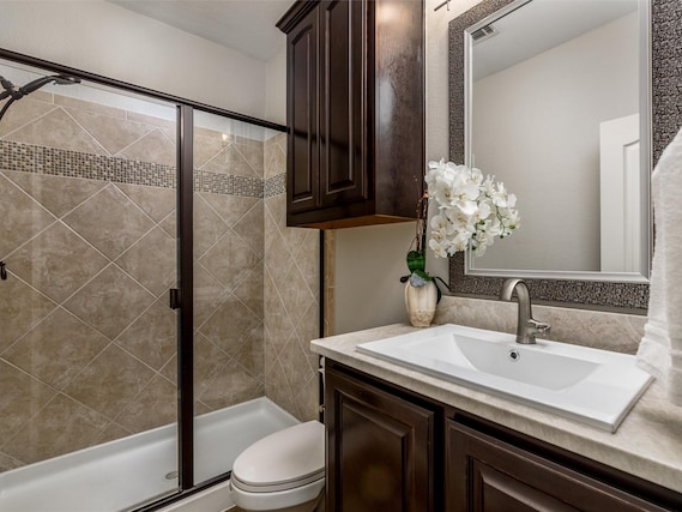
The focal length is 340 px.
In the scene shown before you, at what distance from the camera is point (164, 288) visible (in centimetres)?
200

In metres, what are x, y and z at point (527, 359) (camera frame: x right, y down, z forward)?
(0.48, 0.27, 0.86)

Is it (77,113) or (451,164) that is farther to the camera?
(77,113)

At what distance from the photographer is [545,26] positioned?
103 centimetres

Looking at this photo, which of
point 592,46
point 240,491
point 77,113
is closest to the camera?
point 592,46

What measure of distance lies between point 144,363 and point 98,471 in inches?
21.7

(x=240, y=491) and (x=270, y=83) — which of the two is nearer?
(x=240, y=491)

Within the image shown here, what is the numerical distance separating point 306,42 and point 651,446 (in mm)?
1623

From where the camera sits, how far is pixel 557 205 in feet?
3.30

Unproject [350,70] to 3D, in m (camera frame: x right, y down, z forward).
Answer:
(0.04, -0.65, 1.18)

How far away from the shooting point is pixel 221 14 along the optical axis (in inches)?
81.8

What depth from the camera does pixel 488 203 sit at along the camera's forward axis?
3.58 ft

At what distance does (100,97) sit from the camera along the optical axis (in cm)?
186

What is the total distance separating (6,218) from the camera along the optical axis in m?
1.70

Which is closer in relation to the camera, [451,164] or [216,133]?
[451,164]

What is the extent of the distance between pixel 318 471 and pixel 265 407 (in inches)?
46.6

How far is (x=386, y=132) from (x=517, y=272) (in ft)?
2.06

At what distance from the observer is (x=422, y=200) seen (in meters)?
1.24

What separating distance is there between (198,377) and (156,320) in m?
0.41

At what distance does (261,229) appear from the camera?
2331mm

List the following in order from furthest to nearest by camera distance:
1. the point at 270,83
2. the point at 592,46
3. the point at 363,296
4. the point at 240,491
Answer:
the point at 270,83
the point at 363,296
the point at 240,491
the point at 592,46

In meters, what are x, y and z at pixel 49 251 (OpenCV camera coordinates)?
(-1.51, -0.02, 1.82)

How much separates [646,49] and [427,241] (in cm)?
78
